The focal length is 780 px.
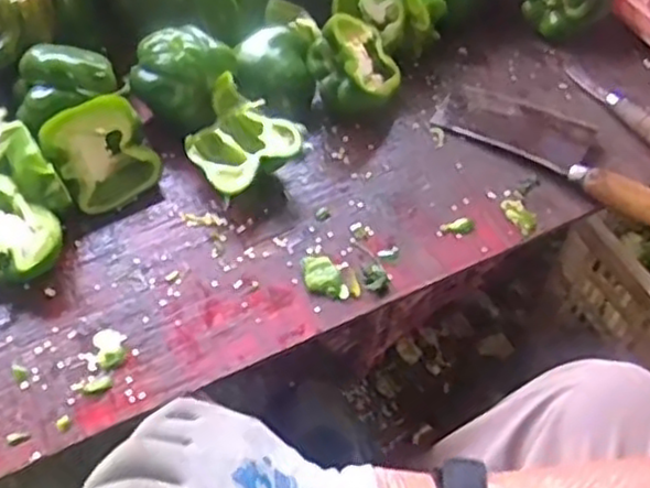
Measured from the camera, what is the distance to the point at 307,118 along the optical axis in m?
0.792

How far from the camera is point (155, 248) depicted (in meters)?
0.671

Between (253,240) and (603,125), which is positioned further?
(603,125)

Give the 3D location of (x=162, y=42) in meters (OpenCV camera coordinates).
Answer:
(-0.152, -0.189, 0.724)

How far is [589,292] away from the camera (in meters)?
0.862

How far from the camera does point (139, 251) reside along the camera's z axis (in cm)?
66.8

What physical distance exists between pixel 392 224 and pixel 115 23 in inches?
15.84

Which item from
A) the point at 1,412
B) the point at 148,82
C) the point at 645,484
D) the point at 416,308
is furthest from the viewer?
the point at 416,308

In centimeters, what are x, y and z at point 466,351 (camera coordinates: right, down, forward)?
(18.5, 14.1, 101.8)

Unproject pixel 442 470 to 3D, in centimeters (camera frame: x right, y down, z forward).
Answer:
(5.9, 11.4, 39.2)

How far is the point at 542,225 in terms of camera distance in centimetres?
70.6

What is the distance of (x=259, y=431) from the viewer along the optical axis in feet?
1.253

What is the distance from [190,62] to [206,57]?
17 millimetres

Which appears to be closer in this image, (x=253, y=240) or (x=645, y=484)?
(x=645, y=484)

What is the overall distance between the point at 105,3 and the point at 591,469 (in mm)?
701

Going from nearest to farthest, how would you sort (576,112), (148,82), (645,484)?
(645,484) → (148,82) → (576,112)

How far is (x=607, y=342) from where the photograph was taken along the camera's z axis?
861 mm

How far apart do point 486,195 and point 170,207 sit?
29.5cm

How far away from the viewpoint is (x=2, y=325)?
615mm

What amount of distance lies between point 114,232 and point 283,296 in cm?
16.3

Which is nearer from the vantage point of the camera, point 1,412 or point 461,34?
point 1,412

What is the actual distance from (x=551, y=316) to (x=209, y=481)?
0.733m

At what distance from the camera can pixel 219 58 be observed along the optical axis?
0.737 meters
